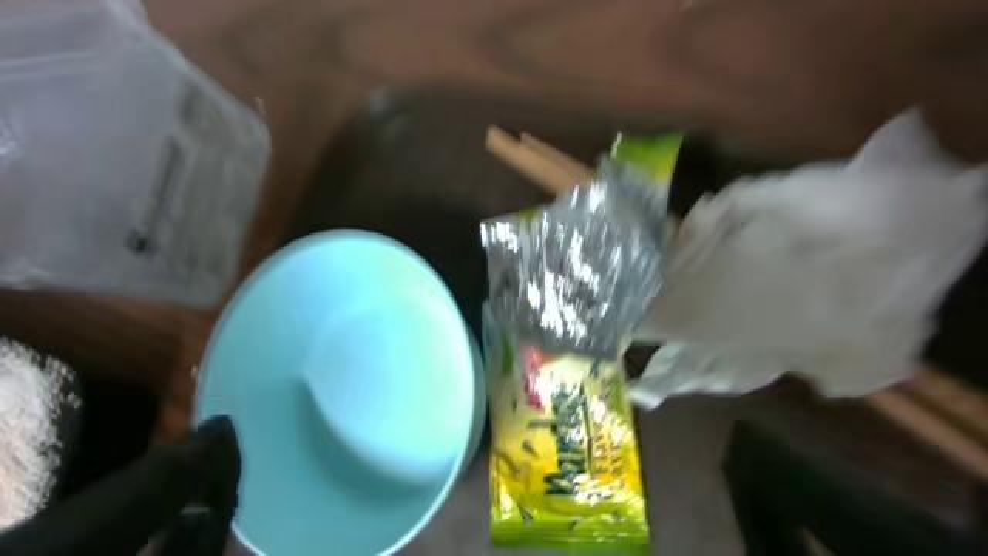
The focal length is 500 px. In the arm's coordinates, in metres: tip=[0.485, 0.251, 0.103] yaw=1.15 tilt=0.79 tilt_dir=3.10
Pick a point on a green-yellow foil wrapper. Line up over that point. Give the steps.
Green-yellow foil wrapper: at (564, 417)
Spot straight below the gripper: (584, 445)
Offset right in the image ~ -0.007 m
Offset up in the image ~ 0.010 m
Image right, in the arm's axes = (cos(yaw), sin(yaw)) = (cos(1.15), sin(1.15)) = (0.408, 0.913)
Image up, in the arm's axes = (-sin(yaw), cos(yaw)) = (-0.913, 0.408)
Move = offset right * image right + offset up * image up = -0.007 * (0.408, 0.913) + 0.010 * (-0.913, 0.408) = (-0.012, -0.002) m
New position = tip + move = (0.485, 0.251) + (-0.012, -0.002) = (0.473, 0.249) m
Length of the move = sqrt((-0.012)**2 + (-0.002)**2) = 0.012 m
Lined up before moving (within 0.02 m)? 0.012 < 0.02, so yes
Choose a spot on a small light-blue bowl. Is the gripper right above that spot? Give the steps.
Small light-blue bowl: at (341, 388)
Spot straight below the gripper: (584, 445)
Offset right in the image ~ -0.109 m
Offset up in the image ~ 0.023 m
Image right, in the arm's axes = (cos(yaw), sin(yaw)) = (cos(1.15), sin(1.15)) = (0.408, 0.913)
Image up, in the arm's axes = (-sin(yaw), cos(yaw)) = (-0.913, 0.408)
Move = offset right * image right + offset up * image up = -0.109 * (0.408, 0.913) + 0.023 * (-0.913, 0.408) = (-0.065, -0.090) m
New position = tip + move = (0.485, 0.251) + (-0.065, -0.090) = (0.420, 0.161) m
Length of the move = sqrt((-0.065)**2 + (-0.090)**2) = 0.111 m
Lined up (within 0.02 m)? 0.111 >= 0.02, so no
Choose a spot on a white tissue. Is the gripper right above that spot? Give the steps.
White tissue: at (818, 294)
Spot straight below the gripper: (584, 445)
Offset right in the image ~ 0.078 m
Offset up in the image ~ 0.045 m
Image right, in the arm's axes = (cos(yaw), sin(yaw)) = (cos(1.15), sin(1.15)) = (0.408, 0.913)
Image up, in the arm's axes = (-sin(yaw), cos(yaw)) = (-0.913, 0.408)
Move = offset right * image right + offset up * image up = 0.078 * (0.408, 0.913) + 0.045 * (-0.913, 0.408) = (-0.009, 0.090) m
New position = tip + move = (0.485, 0.251) + (-0.009, 0.090) = (0.476, 0.341) m
Length of the move = sqrt((-0.009)**2 + 0.090**2) = 0.090 m
Lined up (within 0.02 m)? 0.090 >= 0.02, so no
